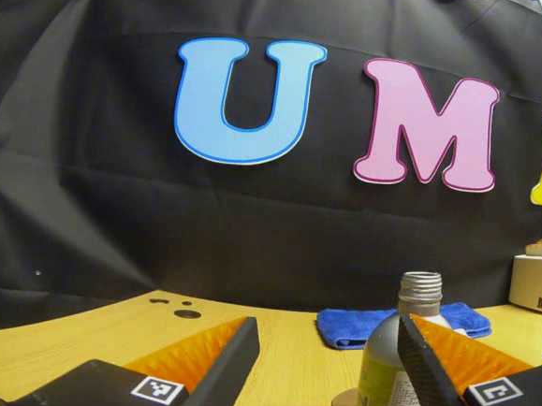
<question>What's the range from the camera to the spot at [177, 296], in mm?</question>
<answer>677</answer>
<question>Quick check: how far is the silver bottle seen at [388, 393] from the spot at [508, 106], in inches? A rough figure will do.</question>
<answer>33</answer>
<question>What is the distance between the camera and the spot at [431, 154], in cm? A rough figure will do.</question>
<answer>60</answer>
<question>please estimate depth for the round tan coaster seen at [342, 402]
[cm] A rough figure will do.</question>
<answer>25</answer>
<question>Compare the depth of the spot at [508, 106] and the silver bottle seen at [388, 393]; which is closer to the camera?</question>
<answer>silver bottle seen at [388, 393]</answer>
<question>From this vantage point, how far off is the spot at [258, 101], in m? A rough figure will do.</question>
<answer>0.62</answer>
